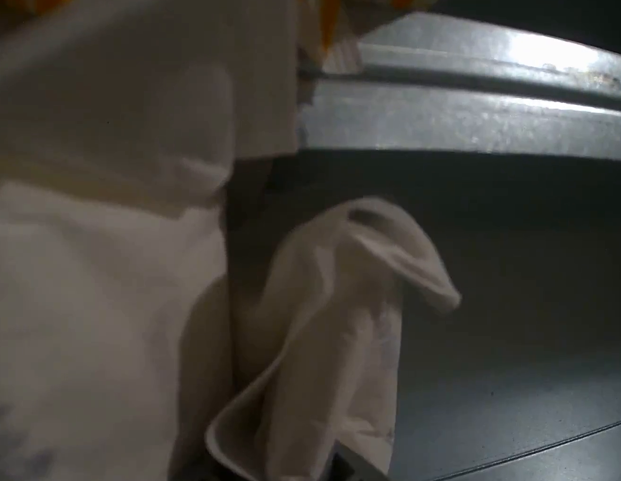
The actual distance between the surface at x=426, y=3 and the surface at x=566, y=231 is close to 155mm.
Between the surface at x=566, y=231 and the surface at x=600, y=133, the more distant from the lens is the surface at x=566, y=231.
The distance from the camera to the surface at x=582, y=353 is 198mm.
